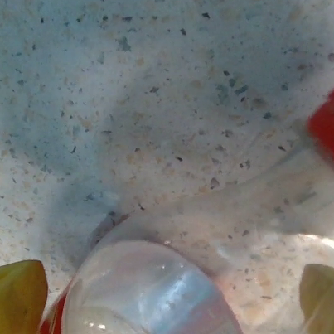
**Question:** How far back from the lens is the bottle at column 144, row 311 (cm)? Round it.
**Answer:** about 11 cm

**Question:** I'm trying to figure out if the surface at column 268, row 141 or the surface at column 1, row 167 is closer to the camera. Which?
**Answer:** the surface at column 268, row 141

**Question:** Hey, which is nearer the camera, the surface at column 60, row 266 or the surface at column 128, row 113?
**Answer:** the surface at column 128, row 113

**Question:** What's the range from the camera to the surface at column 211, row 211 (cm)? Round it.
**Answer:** about 11 cm

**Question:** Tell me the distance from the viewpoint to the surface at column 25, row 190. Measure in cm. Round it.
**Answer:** about 12 cm

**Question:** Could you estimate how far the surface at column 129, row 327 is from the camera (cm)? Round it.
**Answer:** about 11 cm

